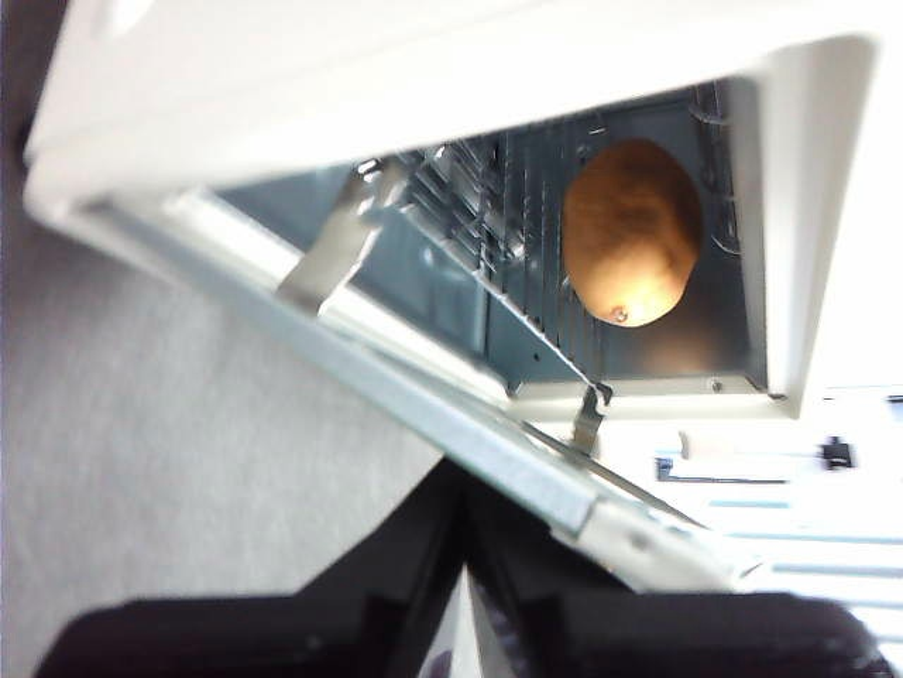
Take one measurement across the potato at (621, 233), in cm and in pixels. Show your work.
Actual size ≈ 5.9 cm
Endpoints: (562, 233), (703, 233)
Size in the image = 703 − 562 = 141 px
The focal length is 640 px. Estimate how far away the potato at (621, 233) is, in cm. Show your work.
Depth = focal length × actual size ÷ size in the image = 640 × 5.9 ÷ 141 = 26.8 cm
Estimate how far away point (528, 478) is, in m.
0.088
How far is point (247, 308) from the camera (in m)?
0.114
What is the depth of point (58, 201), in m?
0.137
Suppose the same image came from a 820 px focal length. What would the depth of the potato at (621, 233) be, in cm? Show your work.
Depth = focal length × actual size ÷ size in the image = 820 × 5.9 ÷ 141 = 34.3 cm
